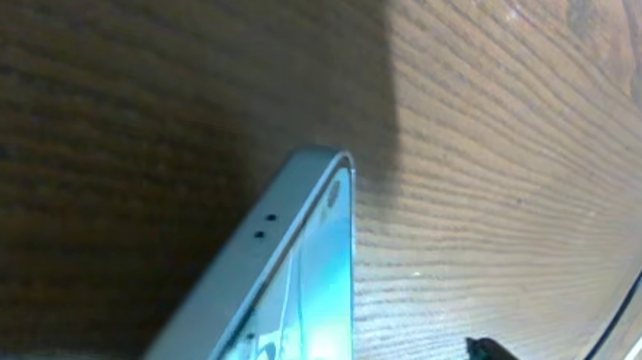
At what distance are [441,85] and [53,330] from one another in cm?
9.0

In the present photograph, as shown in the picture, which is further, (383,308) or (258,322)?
(383,308)

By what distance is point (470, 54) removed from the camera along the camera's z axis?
11.2cm

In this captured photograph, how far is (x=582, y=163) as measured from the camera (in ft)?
0.638

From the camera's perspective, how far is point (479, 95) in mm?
122

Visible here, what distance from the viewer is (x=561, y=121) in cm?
16.2

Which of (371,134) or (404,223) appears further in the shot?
(404,223)

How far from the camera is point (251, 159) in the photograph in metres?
0.084

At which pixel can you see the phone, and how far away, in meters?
(286, 357), 0.072 meters

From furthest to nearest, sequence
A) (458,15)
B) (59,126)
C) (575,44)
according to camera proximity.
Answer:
(575,44) → (458,15) → (59,126)

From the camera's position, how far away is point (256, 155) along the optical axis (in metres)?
0.084

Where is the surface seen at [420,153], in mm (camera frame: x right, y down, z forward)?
(25, -6, 116)

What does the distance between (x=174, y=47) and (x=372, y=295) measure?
0.087 metres

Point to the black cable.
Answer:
[629, 296]

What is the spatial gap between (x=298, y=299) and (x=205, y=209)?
0.075ft

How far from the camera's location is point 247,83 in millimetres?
77

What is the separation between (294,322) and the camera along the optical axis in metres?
0.072

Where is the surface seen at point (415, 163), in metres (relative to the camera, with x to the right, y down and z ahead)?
(0.023, -0.004, 0.116)

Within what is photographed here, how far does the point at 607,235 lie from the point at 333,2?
0.266m
